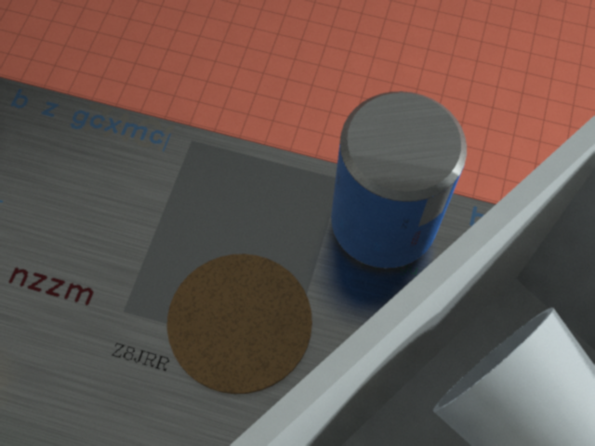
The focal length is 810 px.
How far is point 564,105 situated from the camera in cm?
170.7

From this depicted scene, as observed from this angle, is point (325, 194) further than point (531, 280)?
Yes

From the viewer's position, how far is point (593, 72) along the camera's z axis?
1.743 m

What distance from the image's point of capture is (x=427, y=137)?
1.543ft

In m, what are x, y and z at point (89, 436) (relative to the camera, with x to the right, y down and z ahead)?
(-0.129, 0.133, 0.504)

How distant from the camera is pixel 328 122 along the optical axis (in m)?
1.683

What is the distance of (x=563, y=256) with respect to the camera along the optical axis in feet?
1.591

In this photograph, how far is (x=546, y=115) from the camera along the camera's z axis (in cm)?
169.6

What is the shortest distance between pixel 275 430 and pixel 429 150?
0.228 m

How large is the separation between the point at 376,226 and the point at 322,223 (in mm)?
81

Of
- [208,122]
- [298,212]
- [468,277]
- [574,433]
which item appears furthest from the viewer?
[208,122]

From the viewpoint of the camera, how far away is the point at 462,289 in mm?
374

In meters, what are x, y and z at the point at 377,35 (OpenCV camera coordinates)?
(0.176, -0.411, 1.778)

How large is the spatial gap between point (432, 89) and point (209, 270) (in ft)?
4.143

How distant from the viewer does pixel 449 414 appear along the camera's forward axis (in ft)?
1.164

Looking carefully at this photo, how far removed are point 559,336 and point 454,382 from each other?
0.179m

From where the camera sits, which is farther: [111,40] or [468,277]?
[111,40]

